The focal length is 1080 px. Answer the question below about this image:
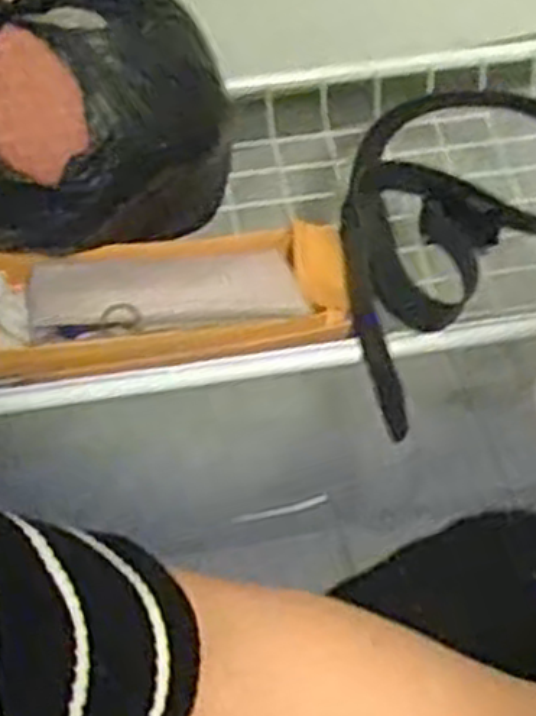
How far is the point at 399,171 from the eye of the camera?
3.108 ft

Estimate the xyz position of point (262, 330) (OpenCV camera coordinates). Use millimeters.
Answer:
(-4, -21, 825)

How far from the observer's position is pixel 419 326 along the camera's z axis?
32.32 inches

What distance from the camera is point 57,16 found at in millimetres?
729

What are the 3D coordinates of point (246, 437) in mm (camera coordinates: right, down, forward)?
(-20, 73, 1001)

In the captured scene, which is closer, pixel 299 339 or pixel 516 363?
pixel 299 339

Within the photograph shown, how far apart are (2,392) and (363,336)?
27.8 cm

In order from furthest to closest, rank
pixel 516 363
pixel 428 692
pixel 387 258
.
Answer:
1. pixel 516 363
2. pixel 387 258
3. pixel 428 692

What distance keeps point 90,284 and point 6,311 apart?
0.218ft

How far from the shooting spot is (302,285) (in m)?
0.859

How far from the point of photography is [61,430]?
3.221ft

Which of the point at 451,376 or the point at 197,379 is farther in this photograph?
the point at 451,376

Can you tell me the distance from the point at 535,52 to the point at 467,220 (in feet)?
0.636

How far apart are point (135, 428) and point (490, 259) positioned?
1.158 feet

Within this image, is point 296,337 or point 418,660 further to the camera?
point 296,337

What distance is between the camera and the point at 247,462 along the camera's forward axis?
1.009 meters

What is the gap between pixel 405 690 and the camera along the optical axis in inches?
15.34

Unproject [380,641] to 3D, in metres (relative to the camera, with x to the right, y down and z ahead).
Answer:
(0.042, 0.106, 0.408)

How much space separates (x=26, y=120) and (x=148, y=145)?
82 mm

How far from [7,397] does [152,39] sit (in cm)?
28.8

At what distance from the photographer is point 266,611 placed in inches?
15.97

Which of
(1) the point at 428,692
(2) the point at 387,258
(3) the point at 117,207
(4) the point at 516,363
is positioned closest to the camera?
(1) the point at 428,692

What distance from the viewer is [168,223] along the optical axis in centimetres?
84.5
